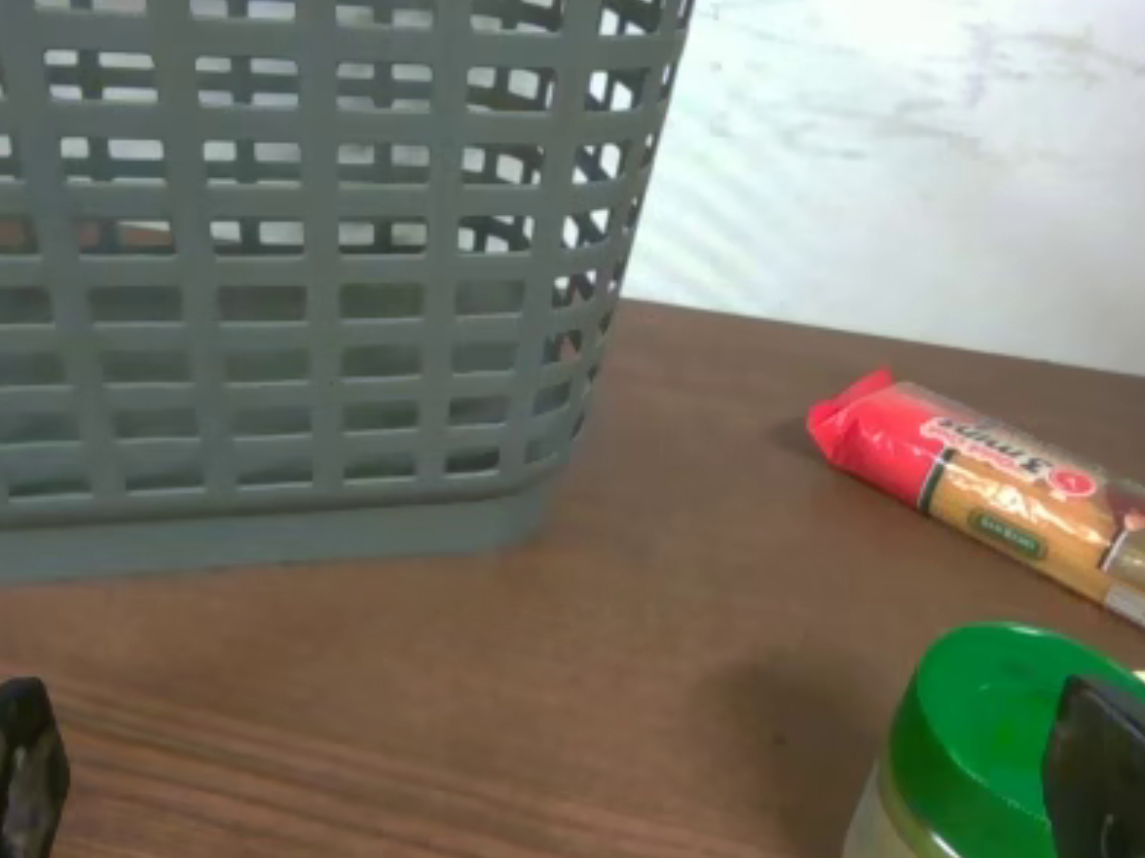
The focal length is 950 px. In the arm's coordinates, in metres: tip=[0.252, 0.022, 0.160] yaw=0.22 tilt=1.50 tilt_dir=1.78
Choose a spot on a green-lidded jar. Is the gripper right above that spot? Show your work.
Green-lidded jar: pixel (950, 847)
Going straight down, the gripper lands: below the image
Offset right in the image ~ 0.099 m
Offset up in the image ~ 0.072 m
Image right, in the arm's axes = (cos(yaw), sin(yaw)) = (cos(0.22), sin(0.22)) = (0.976, 0.218)
Image up, in the arm's axes = (-sin(yaw), cos(yaw)) = (-0.218, 0.976)
Move = offset right * image right + offset up * image up = 0.099 * (0.976, 0.218) + 0.072 * (-0.218, 0.976) = (0.081, 0.092) m
Goal = tip + move = (0.252, 0.022) + (0.081, 0.092) = (0.333, 0.114) m
Length of the move = sqrt(0.081**2 + 0.092**2) = 0.123 m
Lined up (within 0.02 m)? 0.123 >= 0.02, so no
